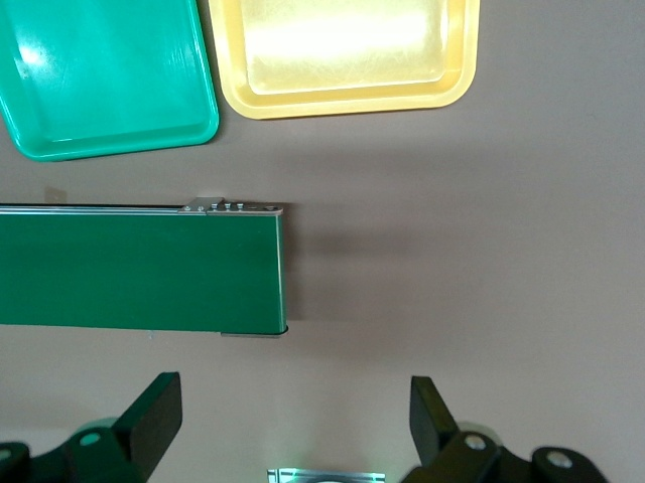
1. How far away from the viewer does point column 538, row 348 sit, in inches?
About 21.1 in from the camera.
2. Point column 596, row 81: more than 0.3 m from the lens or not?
yep
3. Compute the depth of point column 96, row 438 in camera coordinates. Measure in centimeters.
The camera is 10.6 cm from point column 96, row 438.
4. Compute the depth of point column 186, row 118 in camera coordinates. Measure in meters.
Its depth is about 0.455 m.
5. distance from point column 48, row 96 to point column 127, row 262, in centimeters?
Around 21.9 cm.
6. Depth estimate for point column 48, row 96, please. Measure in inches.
Around 18.0 in.
